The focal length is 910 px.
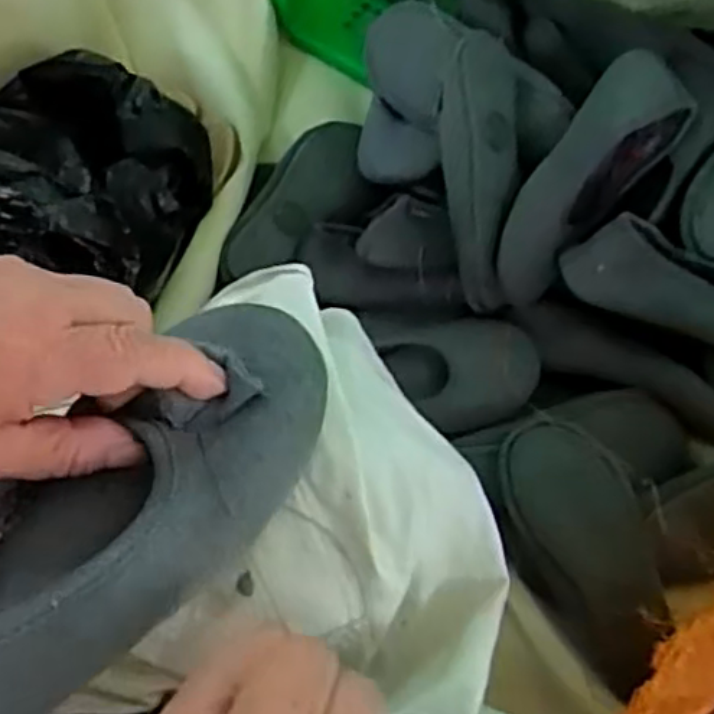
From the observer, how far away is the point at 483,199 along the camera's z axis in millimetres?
813

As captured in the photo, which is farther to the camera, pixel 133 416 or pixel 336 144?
pixel 336 144

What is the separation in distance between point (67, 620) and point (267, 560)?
0.285 feet

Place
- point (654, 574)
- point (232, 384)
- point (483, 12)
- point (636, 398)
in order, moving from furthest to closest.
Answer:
point (483, 12), point (636, 398), point (654, 574), point (232, 384)

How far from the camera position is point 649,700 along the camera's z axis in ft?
1.798

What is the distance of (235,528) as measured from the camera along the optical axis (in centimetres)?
33.3

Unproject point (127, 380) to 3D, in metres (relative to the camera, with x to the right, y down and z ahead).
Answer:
(-0.083, 0.008, 0.325)

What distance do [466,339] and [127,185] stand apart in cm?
32.1

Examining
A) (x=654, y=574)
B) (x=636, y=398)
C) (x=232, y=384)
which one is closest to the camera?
(x=232, y=384)

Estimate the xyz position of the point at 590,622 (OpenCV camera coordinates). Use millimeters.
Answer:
(192, 218, 757)

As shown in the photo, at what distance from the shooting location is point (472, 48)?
0.803m

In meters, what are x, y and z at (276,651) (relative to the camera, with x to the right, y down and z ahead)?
(-0.026, 0.094, 0.292)

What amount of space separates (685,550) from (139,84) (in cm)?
60.5

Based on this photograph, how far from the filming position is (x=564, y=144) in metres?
0.794

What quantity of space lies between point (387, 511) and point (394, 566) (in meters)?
0.024

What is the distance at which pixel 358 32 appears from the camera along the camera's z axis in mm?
1040

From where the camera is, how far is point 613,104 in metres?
0.780

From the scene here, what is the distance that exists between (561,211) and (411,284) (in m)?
0.149

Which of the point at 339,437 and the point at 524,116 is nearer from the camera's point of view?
the point at 339,437

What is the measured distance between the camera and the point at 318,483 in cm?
36.9

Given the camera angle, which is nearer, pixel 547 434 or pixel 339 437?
pixel 339 437

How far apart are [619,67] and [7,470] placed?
0.638 metres

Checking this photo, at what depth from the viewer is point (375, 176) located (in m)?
0.880
